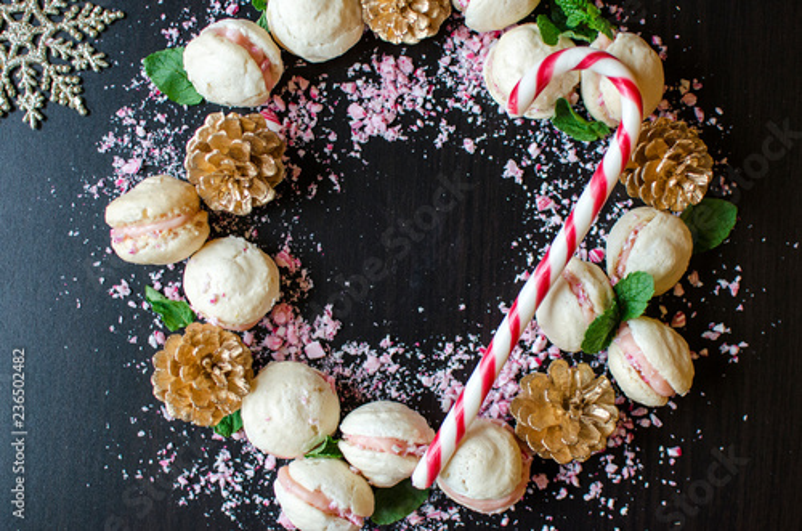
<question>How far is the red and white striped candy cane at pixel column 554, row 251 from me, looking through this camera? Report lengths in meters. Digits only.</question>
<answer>0.292</answer>
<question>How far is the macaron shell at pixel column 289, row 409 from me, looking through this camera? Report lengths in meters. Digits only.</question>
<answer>0.301</answer>
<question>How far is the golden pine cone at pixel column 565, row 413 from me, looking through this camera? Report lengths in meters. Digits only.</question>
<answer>0.297</answer>
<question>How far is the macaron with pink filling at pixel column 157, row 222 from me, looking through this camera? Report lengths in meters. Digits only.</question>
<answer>0.301</answer>
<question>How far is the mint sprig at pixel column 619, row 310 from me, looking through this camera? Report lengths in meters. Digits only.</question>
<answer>0.307</answer>
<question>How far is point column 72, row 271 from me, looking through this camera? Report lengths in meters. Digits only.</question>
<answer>0.319</answer>
